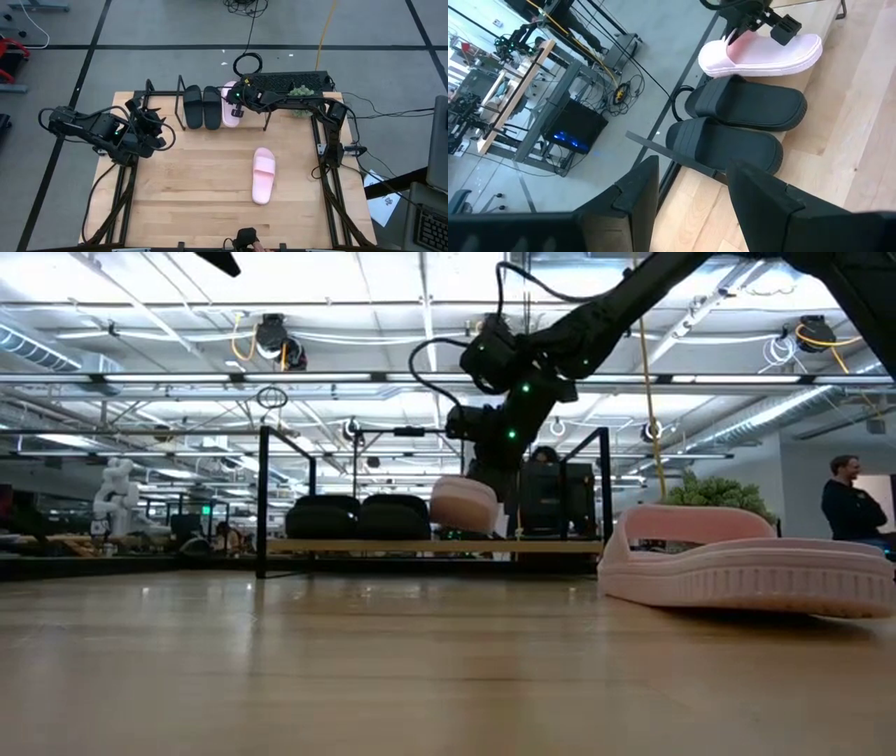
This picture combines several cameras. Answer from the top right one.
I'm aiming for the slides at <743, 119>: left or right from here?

right

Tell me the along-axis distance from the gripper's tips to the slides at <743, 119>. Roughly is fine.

282 millimeters

